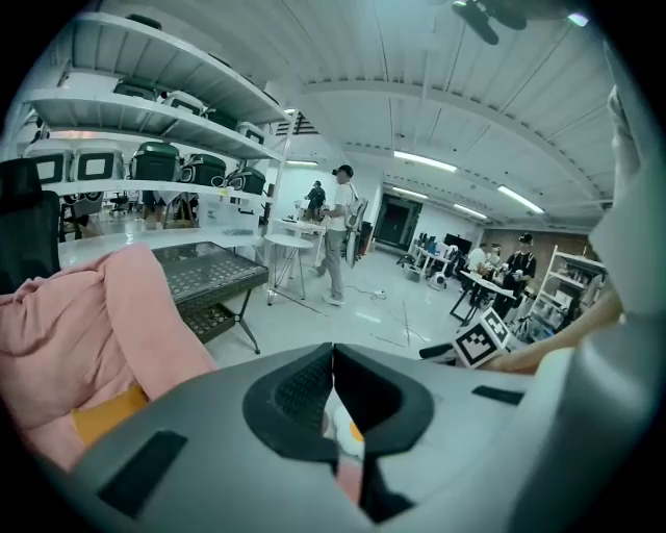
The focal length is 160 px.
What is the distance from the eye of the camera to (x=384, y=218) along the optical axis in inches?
205.13

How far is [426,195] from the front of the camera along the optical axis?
4586 millimetres

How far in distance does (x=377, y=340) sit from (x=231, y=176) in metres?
2.10

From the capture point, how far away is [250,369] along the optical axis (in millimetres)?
66

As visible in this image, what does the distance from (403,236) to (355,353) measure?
5708 millimetres

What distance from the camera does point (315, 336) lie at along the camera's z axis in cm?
130.7

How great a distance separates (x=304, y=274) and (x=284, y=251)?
2.460ft

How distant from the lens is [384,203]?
5115 mm

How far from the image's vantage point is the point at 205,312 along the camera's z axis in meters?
0.78

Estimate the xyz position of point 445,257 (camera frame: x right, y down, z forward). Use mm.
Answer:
(3113, -203, 3744)

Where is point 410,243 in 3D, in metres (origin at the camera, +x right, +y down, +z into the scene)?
(2.740, -0.767, 5.114)

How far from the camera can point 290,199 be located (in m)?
5.06

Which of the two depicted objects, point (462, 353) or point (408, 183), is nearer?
point (462, 353)

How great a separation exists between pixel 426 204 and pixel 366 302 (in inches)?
181.20

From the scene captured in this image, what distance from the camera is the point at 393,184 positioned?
4824 mm

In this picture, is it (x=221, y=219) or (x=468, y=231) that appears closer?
(x=221, y=219)

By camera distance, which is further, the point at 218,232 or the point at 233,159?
the point at 233,159

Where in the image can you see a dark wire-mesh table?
(207, 276)

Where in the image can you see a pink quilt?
(83, 334)
